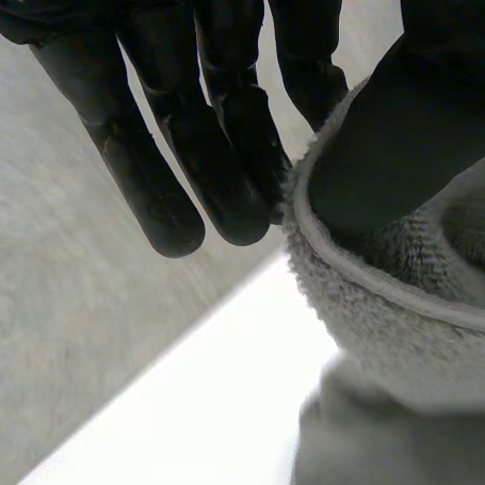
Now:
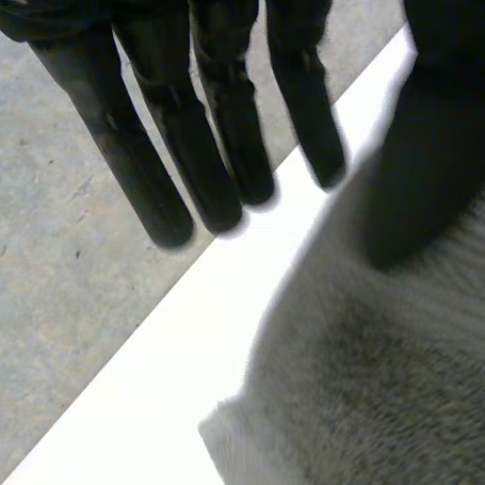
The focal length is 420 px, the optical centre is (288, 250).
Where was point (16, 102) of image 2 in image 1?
[46, 248]
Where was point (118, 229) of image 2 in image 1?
[100, 339]
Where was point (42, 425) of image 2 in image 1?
[16, 477]
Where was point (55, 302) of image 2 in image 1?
[45, 388]
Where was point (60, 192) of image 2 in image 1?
[63, 311]
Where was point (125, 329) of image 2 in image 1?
[90, 411]
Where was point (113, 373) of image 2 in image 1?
[78, 448]
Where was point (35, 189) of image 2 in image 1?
[47, 308]
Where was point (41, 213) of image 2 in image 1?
[47, 326]
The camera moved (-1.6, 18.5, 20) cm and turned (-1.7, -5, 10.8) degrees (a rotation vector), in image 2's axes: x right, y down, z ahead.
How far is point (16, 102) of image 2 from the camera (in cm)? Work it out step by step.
Match in image 1: (46, 248)
Lens distortion: small
With the camera's turn undone = (46, 248) rotated by (1.7, 5, -10.8) degrees = (95, 276)
Parallax in y = 276 - 102 = 174 px
Pixels from centre = 276 - 250 = 26 px
Depth = (focal length * move down - pixels from centre * move ahead) / parallax = (420 * 18.5 - 26 * 20) / 174 = (7770 - 520) / 174 = 7250 / 174 = 41.7 cm
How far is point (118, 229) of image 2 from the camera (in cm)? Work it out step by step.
Match in image 1: (100, 339)
Lens distortion: small
With the camera's turn undone = (100, 339) rotated by (1.7, 5, -10.8) degrees = (161, 352)
Parallax in y = 352 - 229 = 123 px
Pixels from centre = 352 - 250 = 102 px
Depth = (focal length * move down - pixels from centre * move ahead) / parallax = (420 * 18.5 - 102 * 20) / 123 = (7770 - 2040) / 123 = 5730 / 123 = 46.6 cm
